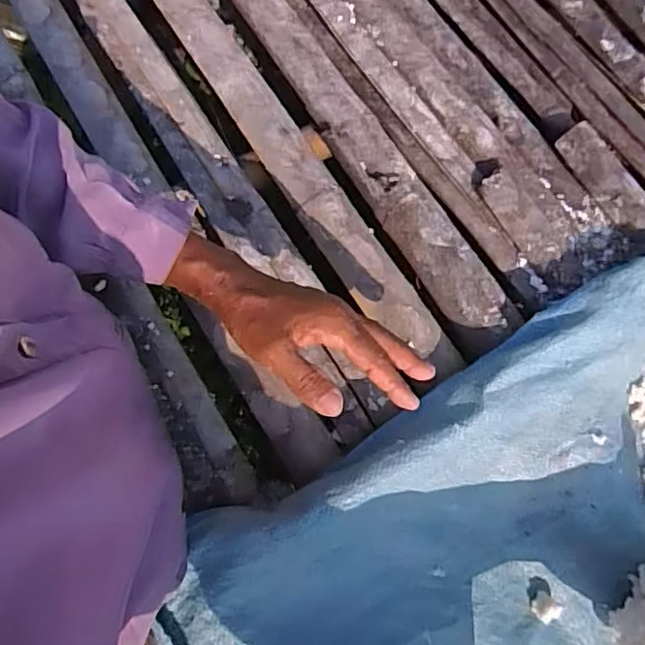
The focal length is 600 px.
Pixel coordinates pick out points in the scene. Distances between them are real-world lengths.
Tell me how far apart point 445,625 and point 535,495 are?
0.132 meters

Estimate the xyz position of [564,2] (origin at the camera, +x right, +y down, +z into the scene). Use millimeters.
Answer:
(283, -378, 701)

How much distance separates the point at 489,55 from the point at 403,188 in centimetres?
24.0

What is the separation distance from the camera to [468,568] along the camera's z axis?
1.688ft

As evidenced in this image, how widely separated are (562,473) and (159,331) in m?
0.377

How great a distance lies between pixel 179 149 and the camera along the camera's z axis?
61.7 cm

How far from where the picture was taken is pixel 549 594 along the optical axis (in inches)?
20.56

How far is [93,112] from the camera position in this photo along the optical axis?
60.7 cm

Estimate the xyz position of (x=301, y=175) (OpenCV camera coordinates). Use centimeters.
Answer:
(-2.3, -15.1, 60.2)

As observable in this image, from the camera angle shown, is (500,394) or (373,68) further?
(373,68)

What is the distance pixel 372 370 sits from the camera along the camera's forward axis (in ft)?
1.382

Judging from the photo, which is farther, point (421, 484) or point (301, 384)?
point (421, 484)

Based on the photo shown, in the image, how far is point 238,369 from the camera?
555 mm

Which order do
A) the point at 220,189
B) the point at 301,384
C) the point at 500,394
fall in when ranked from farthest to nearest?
the point at 220,189, the point at 500,394, the point at 301,384

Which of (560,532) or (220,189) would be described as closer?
(560,532)

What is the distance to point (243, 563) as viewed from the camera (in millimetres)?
452

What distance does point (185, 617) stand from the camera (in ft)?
1.476

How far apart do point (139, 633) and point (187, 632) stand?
0.195 feet

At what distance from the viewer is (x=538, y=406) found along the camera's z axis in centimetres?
52.6

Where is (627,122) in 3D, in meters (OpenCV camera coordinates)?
(0.334, -0.221, 0.665)

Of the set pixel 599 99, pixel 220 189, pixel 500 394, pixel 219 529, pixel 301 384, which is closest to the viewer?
pixel 301 384

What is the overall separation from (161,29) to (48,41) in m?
0.123

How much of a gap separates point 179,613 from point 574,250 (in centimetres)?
48.7
